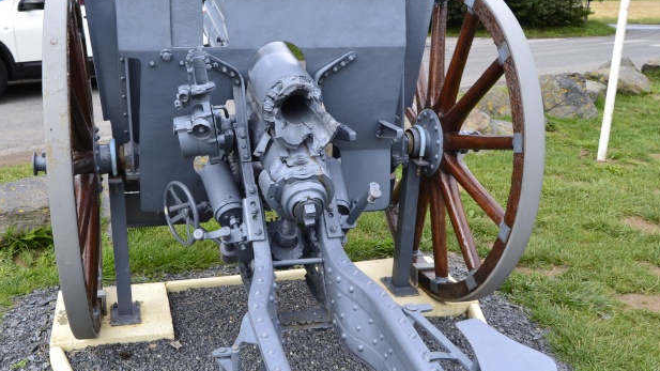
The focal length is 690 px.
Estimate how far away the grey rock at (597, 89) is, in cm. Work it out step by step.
Opposite edges: (596, 81), (596, 102)
True size ~ 31.3 cm
Size in the image = 102 - 81 = 21 px
Distance = focal length * true size / size in the image = 690 * 31.3 / 21 = 1028.4 cm
